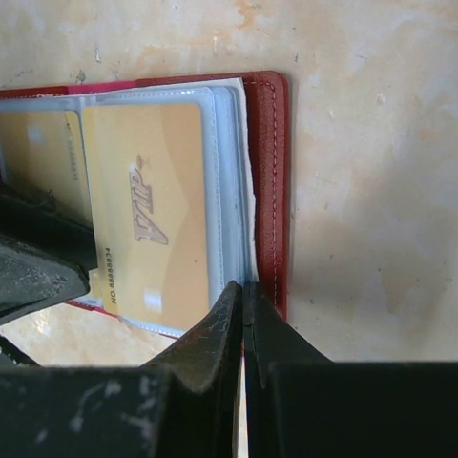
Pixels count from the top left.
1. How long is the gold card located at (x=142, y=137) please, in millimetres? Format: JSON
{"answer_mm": 86}
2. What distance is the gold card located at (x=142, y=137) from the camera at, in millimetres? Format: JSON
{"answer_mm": 148}
